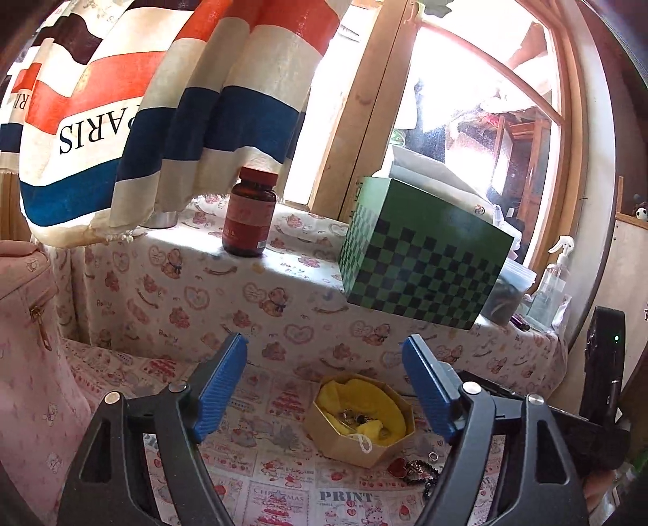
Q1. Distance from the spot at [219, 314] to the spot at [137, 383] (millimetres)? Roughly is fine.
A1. About 145 mm.

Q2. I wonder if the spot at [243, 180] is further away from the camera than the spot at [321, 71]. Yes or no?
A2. No.

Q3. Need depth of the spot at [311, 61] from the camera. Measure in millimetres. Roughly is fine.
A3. About 197 mm.

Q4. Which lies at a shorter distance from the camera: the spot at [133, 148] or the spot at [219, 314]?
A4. The spot at [133, 148].

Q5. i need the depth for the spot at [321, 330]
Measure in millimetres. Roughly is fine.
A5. About 293 mm.

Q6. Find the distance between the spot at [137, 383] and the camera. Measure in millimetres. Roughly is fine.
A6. About 215 mm.

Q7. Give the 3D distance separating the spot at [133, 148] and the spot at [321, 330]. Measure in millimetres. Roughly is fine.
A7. About 282 mm.

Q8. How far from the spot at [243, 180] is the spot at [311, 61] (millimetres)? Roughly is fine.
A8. About 159 mm.

